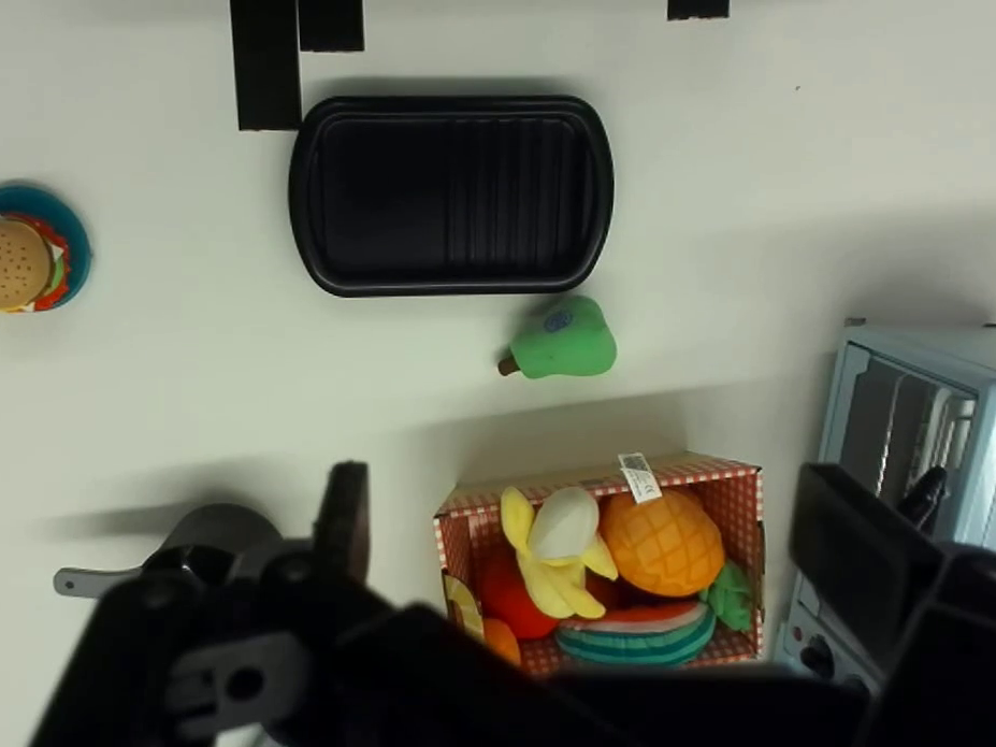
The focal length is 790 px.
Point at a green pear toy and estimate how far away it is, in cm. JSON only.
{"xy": [563, 345], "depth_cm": 63.9}
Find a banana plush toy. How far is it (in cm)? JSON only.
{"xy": [553, 535], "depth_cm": 60.5}
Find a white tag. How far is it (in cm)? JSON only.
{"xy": [634, 465], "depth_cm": 62.2}
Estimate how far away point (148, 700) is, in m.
0.089
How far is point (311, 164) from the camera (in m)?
0.612
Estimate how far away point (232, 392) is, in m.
0.684
